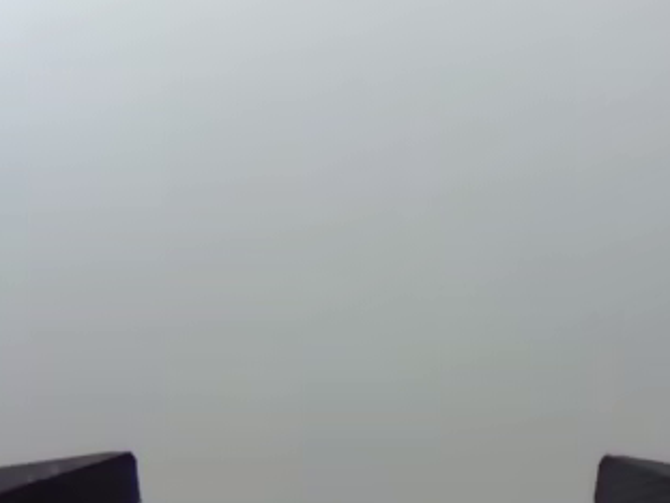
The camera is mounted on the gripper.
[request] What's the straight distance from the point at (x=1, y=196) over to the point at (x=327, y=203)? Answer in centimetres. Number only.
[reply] 32.2
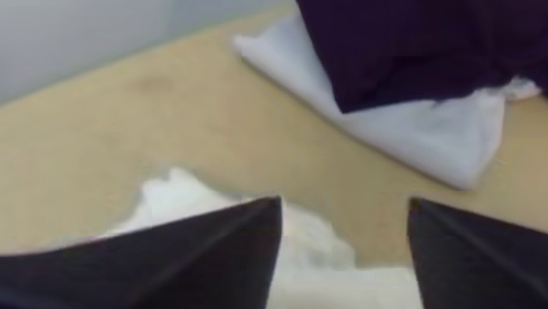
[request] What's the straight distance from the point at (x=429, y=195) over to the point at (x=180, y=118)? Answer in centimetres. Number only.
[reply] 17.6
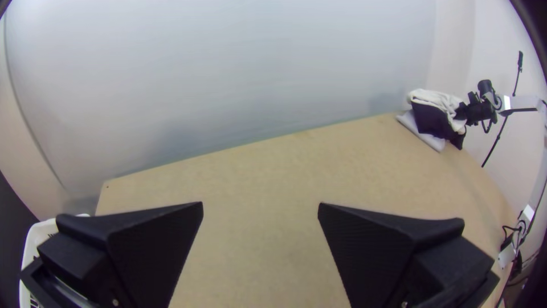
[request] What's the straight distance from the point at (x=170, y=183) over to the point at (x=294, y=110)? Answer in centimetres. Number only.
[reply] 45.6
